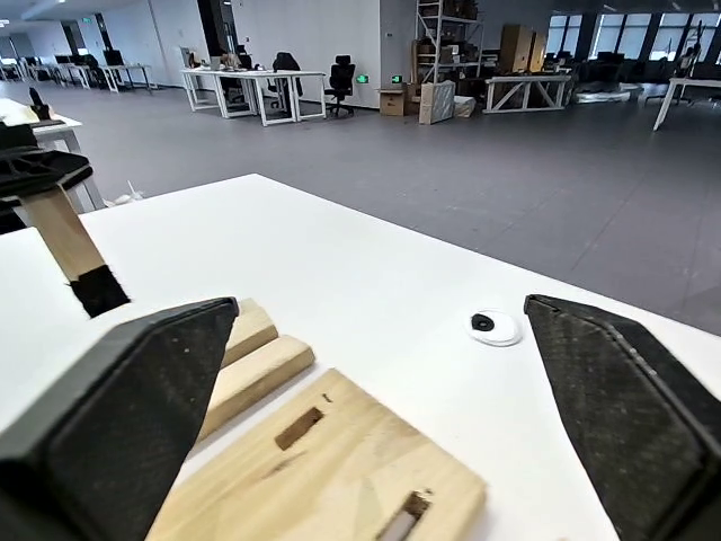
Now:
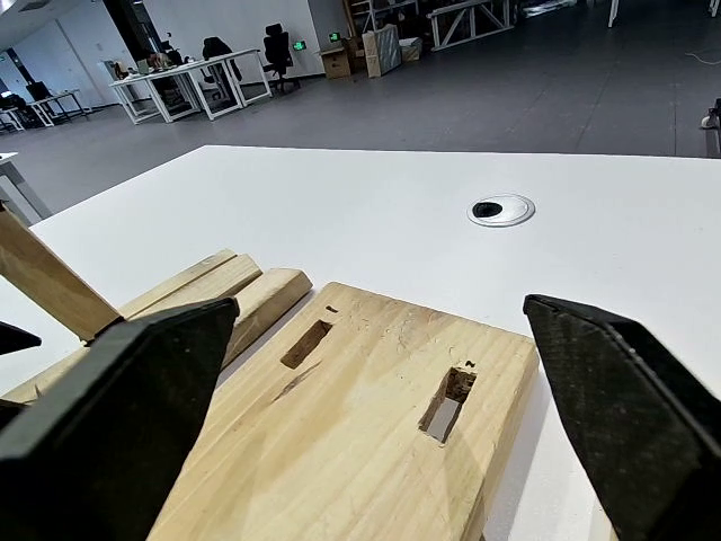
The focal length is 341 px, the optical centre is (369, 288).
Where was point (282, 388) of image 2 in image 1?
[270, 468]
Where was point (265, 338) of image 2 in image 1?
[265, 401]
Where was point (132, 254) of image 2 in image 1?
[167, 272]
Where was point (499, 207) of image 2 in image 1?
[492, 324]
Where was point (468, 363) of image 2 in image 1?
[427, 490]
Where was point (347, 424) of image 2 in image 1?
[316, 521]
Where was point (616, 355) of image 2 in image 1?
on the gripper
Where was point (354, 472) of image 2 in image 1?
out of view
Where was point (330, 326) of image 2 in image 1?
[322, 415]
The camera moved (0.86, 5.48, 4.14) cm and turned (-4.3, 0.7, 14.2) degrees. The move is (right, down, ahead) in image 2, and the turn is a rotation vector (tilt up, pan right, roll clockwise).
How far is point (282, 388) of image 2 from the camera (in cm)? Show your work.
Same point in image 1: (270, 468)
Lens distortion: small
With the camera's turn undone = (270, 468) rotated by (4.3, -0.7, -14.2) degrees = (312, 455)
Parallax in y = 455 - 388 = 67 px
Pixels from centre = 455 - 288 = 167 px
Depth = (focal length × move down - pixels from centre × move ahead) / parallax = (341 × 5.48 - 167 × 4.14) / 67 = (1868.68 - 691.38) / 67 = 1177.3 / 67 = 17.6 cm
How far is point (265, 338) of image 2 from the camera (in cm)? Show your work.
Same point in image 1: (265, 401)
Lens distortion: small
With the camera's turn undone = (265, 401) rotated by (4.3, -0.7, -14.2) degrees = (290, 396)
Parallax in y = 396 - 338 = 58 px
Pixels from centre = 396 - 288 = 108 px
Depth = (focal length × move down - pixels from centre × move ahead) / parallax = (341 × 5.48 - 108 × 4.14) / 58 = (1868.68 - 447.12) / 58 = 1421.56 / 58 = 24.5 cm
